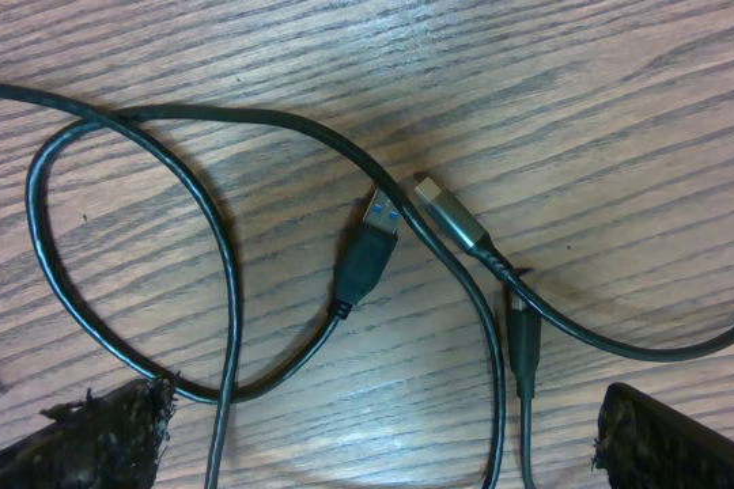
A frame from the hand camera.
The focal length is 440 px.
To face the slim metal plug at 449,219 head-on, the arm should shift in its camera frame up.
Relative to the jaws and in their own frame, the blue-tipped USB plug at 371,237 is 0.6cm to the left, 1.1cm up and 6.5cm forward.
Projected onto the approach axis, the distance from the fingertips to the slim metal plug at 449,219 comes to 6.7cm.
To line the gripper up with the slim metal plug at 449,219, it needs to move 2.0cm to the right.
